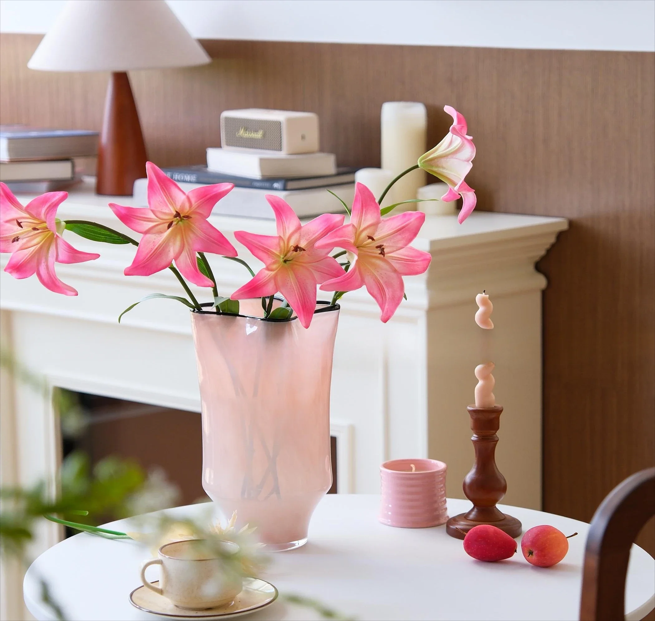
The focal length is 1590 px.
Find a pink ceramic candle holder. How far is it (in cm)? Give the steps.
Position in the image: (413, 493)
Edges: (413, 459), (413, 527)
Span in pixels = 527 - 459 = 68 px
Physical span ~ 7.9 cm
Distance = focal length * physical span / span in pixels = 1590 * 7.9 / 68 = 184.7 cm
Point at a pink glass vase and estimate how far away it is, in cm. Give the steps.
Position in the image: (266, 417)
Edges: (258, 299), (274, 549)
Span in pixels = sqrt((274 - 258)**2 + (549 - 299)**2) = 251 px
Physical span ~ 27.1 cm
Distance = focal length * physical span / span in pixels = 1590 * 27.1 / 251 = 171.7 cm
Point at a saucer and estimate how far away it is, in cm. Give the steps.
Position in the image: (237, 608)
Edges: (132, 605), (276, 597)
Span in pixels = sqrt((276 - 132)**2 + (605 - 597)**2) = 144 px
Physical span ~ 14.5 cm
Distance = focal length * physical span / span in pixels = 1590 * 14.5 / 144 = 160.1 cm
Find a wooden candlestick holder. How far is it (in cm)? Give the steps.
Position in the image: (484, 479)
Edges: (483, 523), (486, 408)
Span in pixels = sqrt((486 - 483)**2 + (523 - 408)**2) = 115 px
Physical span ~ 13.0 cm
Distance = focal length * physical span / span in pixels = 1590 * 13.0 / 115 = 179.7 cm
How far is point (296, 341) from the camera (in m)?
1.704
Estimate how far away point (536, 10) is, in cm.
240.9
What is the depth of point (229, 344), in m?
1.701
